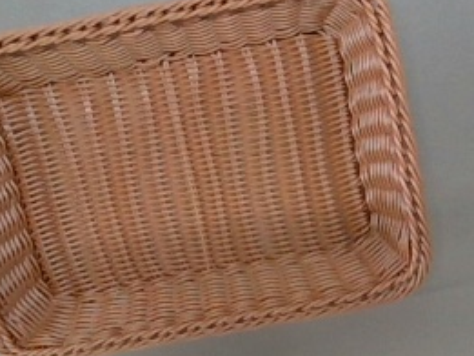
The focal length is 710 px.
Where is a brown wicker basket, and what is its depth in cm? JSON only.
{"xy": [167, 177], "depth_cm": 56.1}
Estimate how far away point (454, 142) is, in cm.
56.3
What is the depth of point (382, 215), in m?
0.552
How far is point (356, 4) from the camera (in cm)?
49.6
